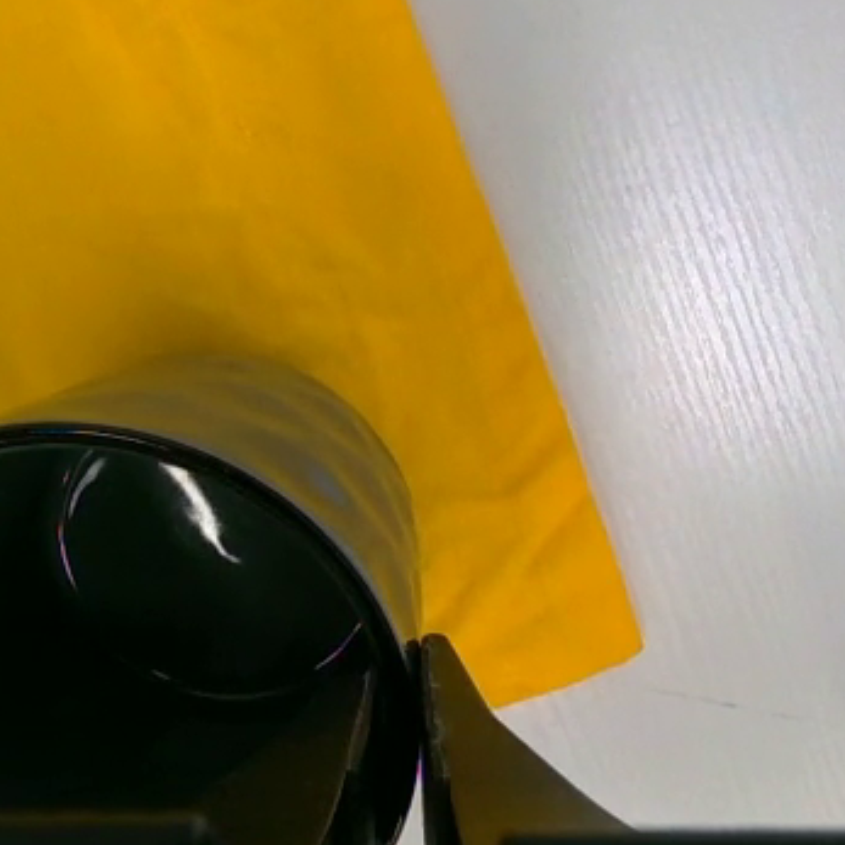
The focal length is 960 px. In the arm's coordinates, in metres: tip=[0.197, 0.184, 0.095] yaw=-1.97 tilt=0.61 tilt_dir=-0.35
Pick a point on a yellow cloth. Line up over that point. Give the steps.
Yellow cloth: pixel (84, 169)
Spot straight below the gripper: (411, 561)
Gap right in the picture ≈ -0.072 m
Gap up in the picture ≈ 0.081 m
Picture right, in the arm's axes = (cos(yaw), sin(yaw)) = (cos(-1.97), sin(-1.97)) = (-0.389, -0.921)
Picture up, in the arm's axes = (-sin(yaw), cos(yaw)) = (0.921, -0.389)
Move = gap right × picture right + gap up × picture up = -0.072 × (-0.389, -0.921) + 0.081 × (0.921, -0.389) = (0.103, 0.035) m
Target = tip + move = (0.197, 0.184) + (0.103, 0.035) = (0.300, 0.219) m
Distance to move = √(0.103² + 0.035²) = 0.109 m
Lined up already (within 0.02 m)? 0.109 ≥ 0.02, so no
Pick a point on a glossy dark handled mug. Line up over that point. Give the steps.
Glossy dark handled mug: pixel (132, 588)
Spot straight below the gripper: (411, 561)
Gap right in the picture ≈ -0.058 m
Gap up in the picture ≈ -0.004 m
Picture right, in the arm's axes = (cos(yaw), sin(yaw)) = (cos(-1.97), sin(-1.97)) = (-0.389, -0.921)
Picture up, in the arm's axes = (-sin(yaw), cos(yaw)) = (0.921, -0.389)
Move = gap right × picture right + gap up × picture up = -0.058 × (-0.389, -0.921) + (-0.004) × (0.921, -0.389) = (0.019, 0.055) m
Target = tip + move = (0.197, 0.184) + (0.019, 0.055) = (0.216, 0.239) m
Distance to move = √(0.019² + 0.055²) = 0.058 m
Lined up already (within 0.02 m)? 0.058 ≥ 0.02, so no
